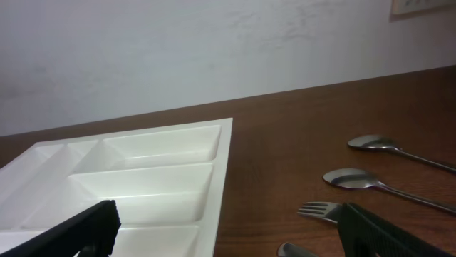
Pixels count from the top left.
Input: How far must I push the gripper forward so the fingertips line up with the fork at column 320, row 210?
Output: 14.0 centimetres
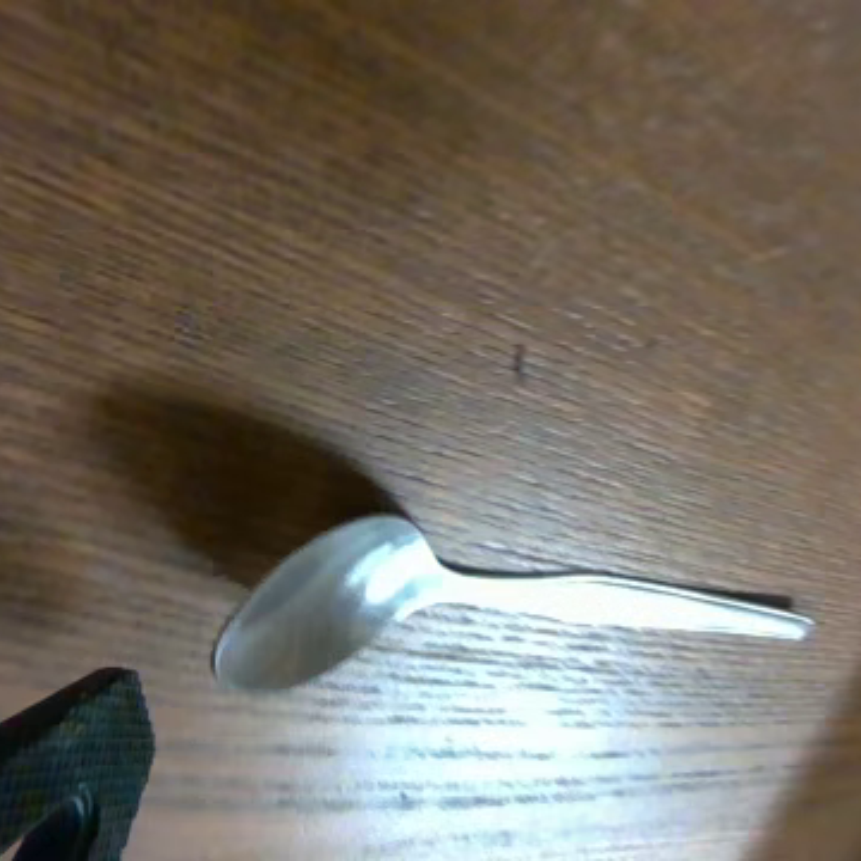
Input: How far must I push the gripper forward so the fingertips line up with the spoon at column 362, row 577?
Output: 1.7 centimetres
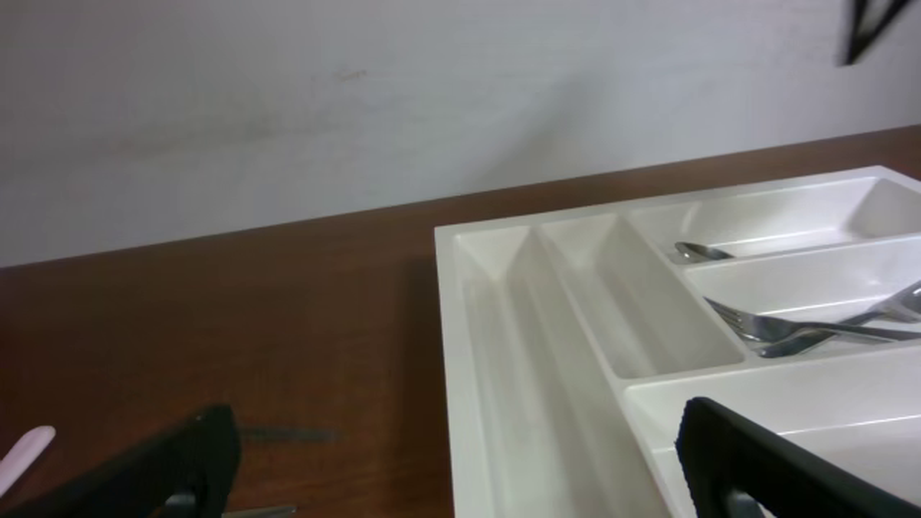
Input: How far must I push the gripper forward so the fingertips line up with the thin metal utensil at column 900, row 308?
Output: 22.1 centimetres
